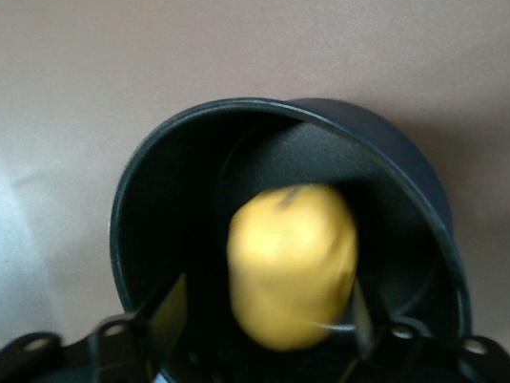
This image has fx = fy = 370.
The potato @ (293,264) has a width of six centimetres.
